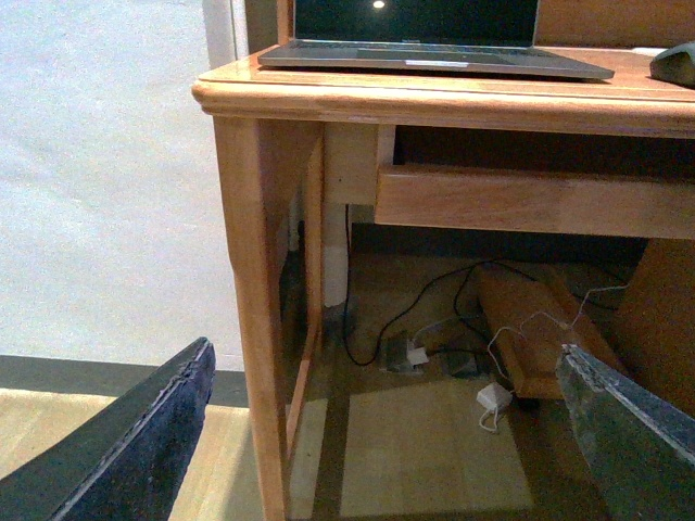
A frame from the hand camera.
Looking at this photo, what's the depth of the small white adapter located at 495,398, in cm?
Depth: 98.9 cm.
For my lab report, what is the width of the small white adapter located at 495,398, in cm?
Approximately 5.8 cm.
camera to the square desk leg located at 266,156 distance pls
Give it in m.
About 0.373 m.
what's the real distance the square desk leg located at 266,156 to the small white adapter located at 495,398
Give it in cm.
Straight line: 84.0 cm.
